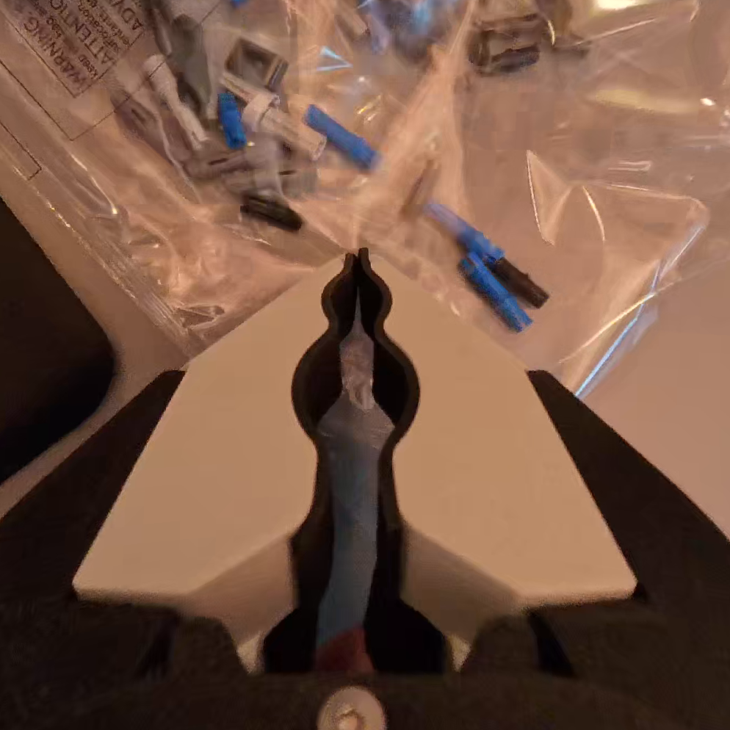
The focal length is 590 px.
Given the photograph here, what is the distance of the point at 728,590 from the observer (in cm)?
6.7

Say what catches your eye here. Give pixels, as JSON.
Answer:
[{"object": "clear bag film", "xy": [355, 382]}]

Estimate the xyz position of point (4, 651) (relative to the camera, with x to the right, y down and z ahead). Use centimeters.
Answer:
(-3.5, 2.8, 6.0)

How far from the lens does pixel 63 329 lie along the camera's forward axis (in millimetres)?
136

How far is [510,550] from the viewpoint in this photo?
0.231ft

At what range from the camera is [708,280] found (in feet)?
0.53

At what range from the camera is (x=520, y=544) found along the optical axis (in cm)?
7.1

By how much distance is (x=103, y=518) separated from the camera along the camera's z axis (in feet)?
0.24

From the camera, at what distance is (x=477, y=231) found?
15.6 centimetres

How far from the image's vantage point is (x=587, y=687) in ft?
0.18
